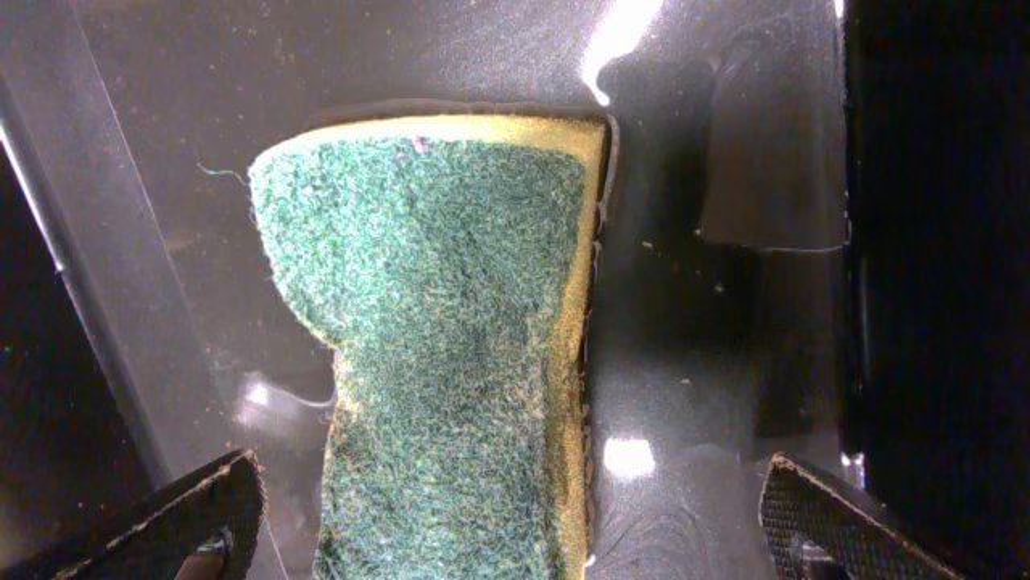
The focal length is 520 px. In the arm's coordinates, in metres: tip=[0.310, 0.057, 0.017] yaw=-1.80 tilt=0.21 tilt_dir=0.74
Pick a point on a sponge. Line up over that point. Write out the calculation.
Sponge: at (424, 211)
Going straight down, the gripper lands at: (510, 476)
Gap right in the picture ≈ -0.016 m
Gap up in the picture ≈ 0.048 m
Picture right, in the arm's axes = (cos(yaw), sin(yaw)) = (cos(-1.80), sin(-1.80)) = (-0.227, -0.974)
Picture up, in the arm's axes = (-sin(yaw), cos(yaw)) = (0.974, -0.227)
Move = gap right * picture right + gap up * picture up = -0.016 * (-0.227, -0.974) + 0.048 * (0.974, -0.227) = (0.050, 0.005) m
Goal = tip + move = (0.310, 0.057) + (0.050, 0.005) = (0.360, 0.062) m
Length of the move = sqrt(0.050^2 + 0.005^2) = 0.050 m
Already lined up (within 0.02 m)? 0.050 >= 0.02, so no
